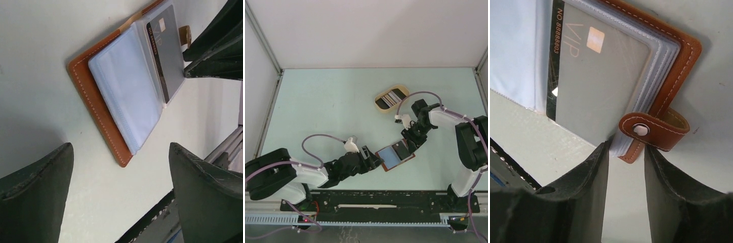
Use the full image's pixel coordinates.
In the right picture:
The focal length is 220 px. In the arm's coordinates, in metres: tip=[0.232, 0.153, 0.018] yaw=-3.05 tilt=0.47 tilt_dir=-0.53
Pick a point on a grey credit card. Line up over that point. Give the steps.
Grey credit card: pixel (599, 81)
Spot straight below the gripper: (626, 146)
Offset right in the image ≈ -0.013 m
Offset up in the image ≈ 0.049 m
Image right, in the arm's axes = (cos(yaw), sin(yaw)) = (cos(-3.05), sin(-3.05)) = (-0.996, -0.091)
Image up, in the arm's axes = (-sin(yaw), cos(yaw)) = (0.091, -0.996)
Move = offset right × image right + offset up × image up = -0.013 × (-0.996, -0.091) + 0.049 × (0.091, -0.996) = (0.017, -0.048) m
New position = tip + move = (0.232, 0.153) + (0.017, -0.048) = (0.249, 0.105) m
Distance to move = √(0.017² + (-0.048)²) = 0.051 m
Lined up before moving (within 0.02 m)? 0.051 ≥ 0.02, so no
